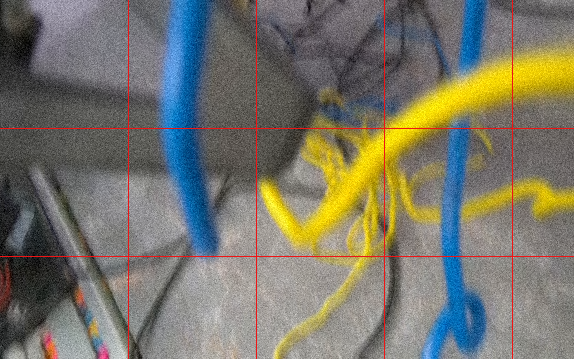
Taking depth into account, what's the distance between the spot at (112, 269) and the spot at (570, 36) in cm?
About 34.6 cm
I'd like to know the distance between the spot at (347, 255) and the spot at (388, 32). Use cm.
About 17.1 cm
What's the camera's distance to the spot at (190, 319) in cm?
About 30.9 cm
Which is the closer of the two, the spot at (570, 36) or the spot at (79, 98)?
The spot at (79, 98)
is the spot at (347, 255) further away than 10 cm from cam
Yes
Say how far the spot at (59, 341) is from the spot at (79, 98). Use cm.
About 33.4 cm
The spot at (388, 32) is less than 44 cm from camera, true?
Yes
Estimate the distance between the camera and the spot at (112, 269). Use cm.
About 36.5 cm
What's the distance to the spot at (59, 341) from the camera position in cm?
About 36.3 cm
